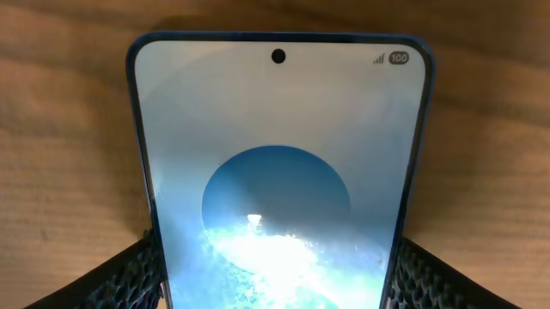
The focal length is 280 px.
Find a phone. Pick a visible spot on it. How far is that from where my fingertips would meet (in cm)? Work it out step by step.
Where the fingertips would meet: at (274, 253), depth ~ 9.5 cm
Phone: at (279, 163), depth ~ 7.4 cm
Forward = object depth - fingertip depth = 7.4 - 9.5 = -2.1 cm
Right of the fingertips ~ 0.2 cm
Down from the fingertips ~ -3.1 cm
Straight-line distance = sqrt(forward**2 + right**2 + down**2) = sqrt((-2.1)**2 + 0.2**2 + (-3.1)**2) = 3.7 cm
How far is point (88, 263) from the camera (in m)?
0.10
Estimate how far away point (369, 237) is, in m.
0.08
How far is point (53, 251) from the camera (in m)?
0.10
